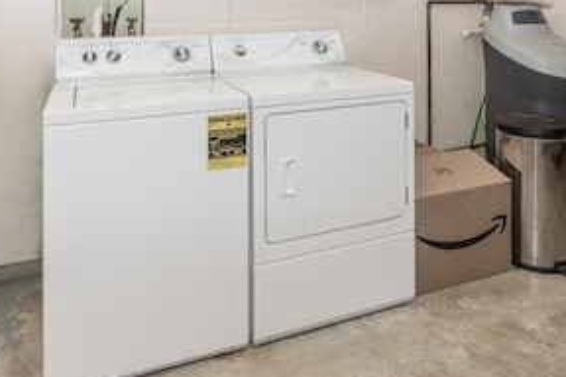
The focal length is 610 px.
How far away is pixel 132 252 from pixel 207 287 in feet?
0.99

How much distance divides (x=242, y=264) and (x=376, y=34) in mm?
1814

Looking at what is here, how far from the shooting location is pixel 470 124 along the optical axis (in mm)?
3879

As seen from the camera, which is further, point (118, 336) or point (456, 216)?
point (456, 216)

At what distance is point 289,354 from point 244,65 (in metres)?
1.29

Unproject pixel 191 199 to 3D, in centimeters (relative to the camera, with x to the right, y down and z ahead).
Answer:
(-31, 3, 213)

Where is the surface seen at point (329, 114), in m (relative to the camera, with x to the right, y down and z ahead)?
(0.18, -0.28, 2.30)

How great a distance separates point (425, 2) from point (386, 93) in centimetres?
146

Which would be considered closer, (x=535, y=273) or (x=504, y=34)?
(x=535, y=273)

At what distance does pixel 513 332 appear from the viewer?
2356 millimetres

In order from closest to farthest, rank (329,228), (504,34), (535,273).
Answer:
(329,228) → (535,273) → (504,34)

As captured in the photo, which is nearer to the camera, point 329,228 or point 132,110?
point 132,110

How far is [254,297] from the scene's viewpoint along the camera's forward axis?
2301 mm

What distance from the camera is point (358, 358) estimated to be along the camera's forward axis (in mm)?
2244

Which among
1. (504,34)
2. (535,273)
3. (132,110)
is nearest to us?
(132,110)

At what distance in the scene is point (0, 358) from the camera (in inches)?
91.8

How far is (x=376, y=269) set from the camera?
251 cm

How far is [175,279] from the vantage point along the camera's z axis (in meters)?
2.17

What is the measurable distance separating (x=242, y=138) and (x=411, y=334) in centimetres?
100

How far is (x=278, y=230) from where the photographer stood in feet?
7.49

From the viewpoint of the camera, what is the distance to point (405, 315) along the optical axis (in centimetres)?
254

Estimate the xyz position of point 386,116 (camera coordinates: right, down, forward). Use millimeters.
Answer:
(417, -291, 2420)

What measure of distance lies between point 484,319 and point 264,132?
1.17 meters
